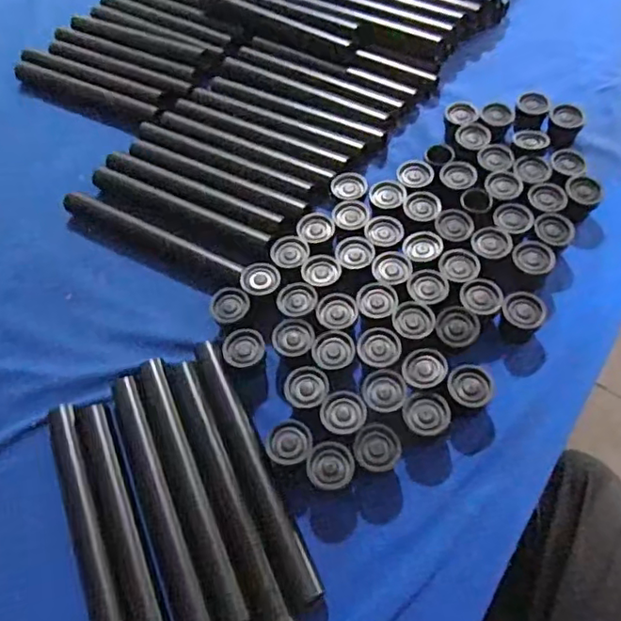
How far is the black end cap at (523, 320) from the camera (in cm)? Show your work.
Opposite edges: (522, 291), (522, 343)
Actual size ~ 4.5 cm
Apparent size = 343 - 291 = 52 px
Focal length ~ 580 px
Depth = focal length * actual size / apparent size = 580 * 4.5 / 52 = 50.2 cm
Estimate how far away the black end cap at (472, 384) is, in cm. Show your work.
Opposite edges: (446, 386), (493, 386)
Actual size ~ 3.8 cm
Apparent size = 493 - 446 = 47 px
Depth = focal length * actual size / apparent size = 580 * 3.8 / 47 = 46.9 cm
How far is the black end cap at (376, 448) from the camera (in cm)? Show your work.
Opposite edges: (376, 423), (376, 473)
Actual size ~ 3.9 cm
Apparent size = 473 - 423 = 50 px
Depth = focal length * actual size / apparent size = 580 * 3.9 / 50 = 45.2 cm
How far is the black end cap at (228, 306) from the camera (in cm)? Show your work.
Opposite edges: (210, 306), (251, 306)
Actual size ~ 3.6 cm
Apparent size = 251 - 210 = 41 px
Depth = focal length * actual size / apparent size = 580 * 3.6 / 41 = 50.9 cm
